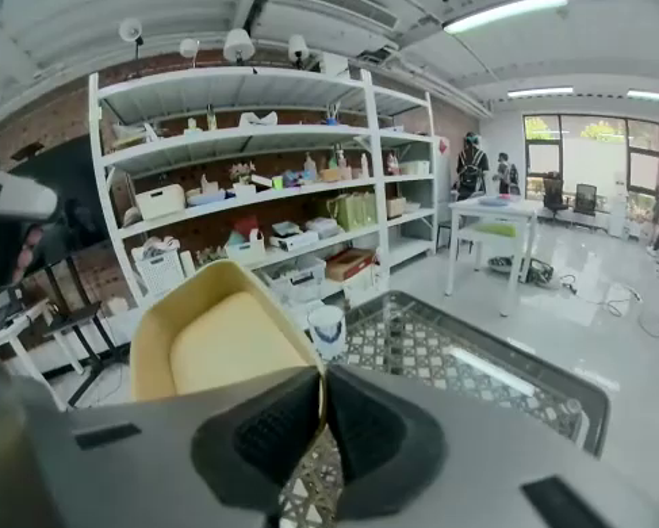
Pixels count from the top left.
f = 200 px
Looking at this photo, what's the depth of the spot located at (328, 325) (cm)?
38 centimeters.
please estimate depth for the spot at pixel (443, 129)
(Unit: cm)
320 centimeters.
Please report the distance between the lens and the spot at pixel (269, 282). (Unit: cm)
136 centimeters.
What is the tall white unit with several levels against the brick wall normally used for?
It is used for storing and displaying items.
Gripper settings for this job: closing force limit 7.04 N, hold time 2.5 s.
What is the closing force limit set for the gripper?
7.04 N
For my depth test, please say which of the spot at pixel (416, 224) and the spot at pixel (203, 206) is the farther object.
The spot at pixel (416, 224).
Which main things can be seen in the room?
Shelves, a yellow container, a black mesh cart or basket, a white table, chairs, people and windows
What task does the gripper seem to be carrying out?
It seems to be holding a yellow container by its rim to move it.
